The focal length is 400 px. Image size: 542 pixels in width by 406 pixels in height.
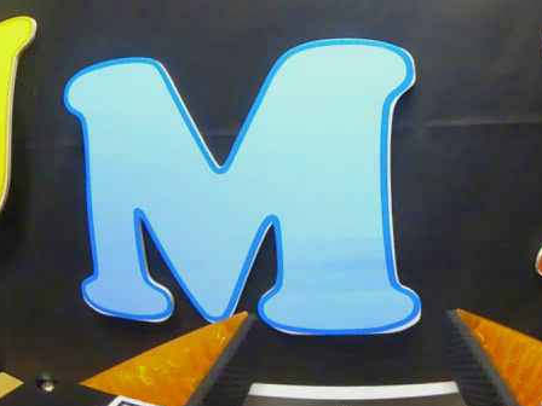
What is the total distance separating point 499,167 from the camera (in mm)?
293

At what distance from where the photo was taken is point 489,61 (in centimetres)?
27.5

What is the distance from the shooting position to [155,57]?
33.2 cm

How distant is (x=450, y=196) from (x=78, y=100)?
37.6cm

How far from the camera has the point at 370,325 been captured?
12.79 inches

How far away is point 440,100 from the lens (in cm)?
29.0

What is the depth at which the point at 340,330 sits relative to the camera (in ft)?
1.09

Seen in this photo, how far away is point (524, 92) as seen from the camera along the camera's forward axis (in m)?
0.27

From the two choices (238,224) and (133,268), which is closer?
(238,224)

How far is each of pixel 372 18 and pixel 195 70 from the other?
167 millimetres

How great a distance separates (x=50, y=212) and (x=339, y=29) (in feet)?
1.23

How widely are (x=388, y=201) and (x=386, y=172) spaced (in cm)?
2.8

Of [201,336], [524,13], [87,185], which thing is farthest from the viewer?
[87,185]

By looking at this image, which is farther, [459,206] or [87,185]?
[87,185]

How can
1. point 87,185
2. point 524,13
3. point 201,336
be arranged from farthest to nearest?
point 87,185
point 524,13
point 201,336

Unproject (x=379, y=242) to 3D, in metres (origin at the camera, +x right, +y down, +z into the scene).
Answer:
(0.089, 0.039, 0.313)

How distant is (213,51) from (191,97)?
2.01 inches

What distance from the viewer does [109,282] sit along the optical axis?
38.2 cm

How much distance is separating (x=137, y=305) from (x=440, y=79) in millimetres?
386

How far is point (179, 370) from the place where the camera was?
0.11 metres

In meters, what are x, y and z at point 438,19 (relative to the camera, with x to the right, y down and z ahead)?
(0.142, -0.181, 0.278)

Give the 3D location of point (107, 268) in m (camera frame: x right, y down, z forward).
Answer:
(-0.176, 0.082, 0.379)
